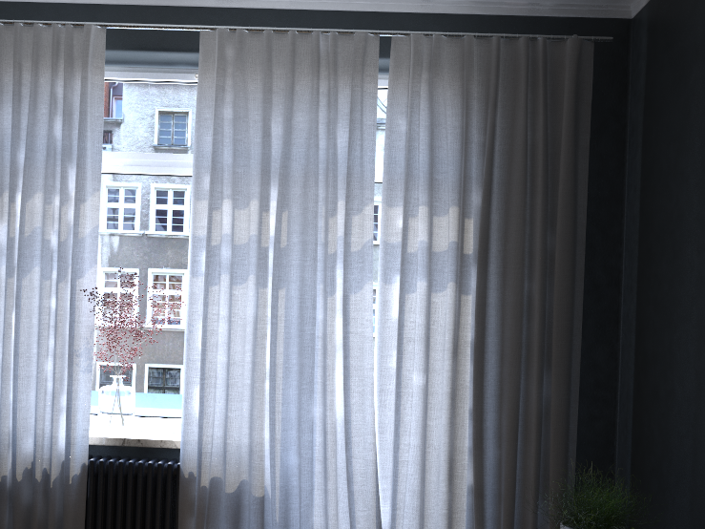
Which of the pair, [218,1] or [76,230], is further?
[218,1]

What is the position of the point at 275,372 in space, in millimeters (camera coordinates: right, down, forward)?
(-354, 496, 3839)

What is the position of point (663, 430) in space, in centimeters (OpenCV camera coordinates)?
(128, 68, 351)

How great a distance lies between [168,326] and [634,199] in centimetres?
235

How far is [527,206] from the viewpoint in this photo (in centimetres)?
392

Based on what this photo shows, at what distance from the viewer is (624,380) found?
402 cm

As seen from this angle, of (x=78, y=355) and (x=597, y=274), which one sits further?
(x=597, y=274)

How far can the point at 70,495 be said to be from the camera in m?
3.80

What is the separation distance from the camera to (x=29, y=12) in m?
4.17

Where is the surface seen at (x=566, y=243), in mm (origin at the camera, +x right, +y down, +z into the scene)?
(971, -91, 3911)

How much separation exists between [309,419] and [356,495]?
40cm

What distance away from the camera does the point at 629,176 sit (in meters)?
4.12

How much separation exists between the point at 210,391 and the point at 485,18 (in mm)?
2215

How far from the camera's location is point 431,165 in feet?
12.9

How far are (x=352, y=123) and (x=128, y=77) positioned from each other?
1258 mm

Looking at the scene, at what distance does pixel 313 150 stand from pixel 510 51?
1025 mm

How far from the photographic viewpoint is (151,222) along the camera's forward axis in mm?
4322

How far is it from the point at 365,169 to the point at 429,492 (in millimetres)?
1510

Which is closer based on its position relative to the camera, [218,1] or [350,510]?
[350,510]

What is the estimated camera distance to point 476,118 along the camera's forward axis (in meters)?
3.99

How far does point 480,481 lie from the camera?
12.5 ft
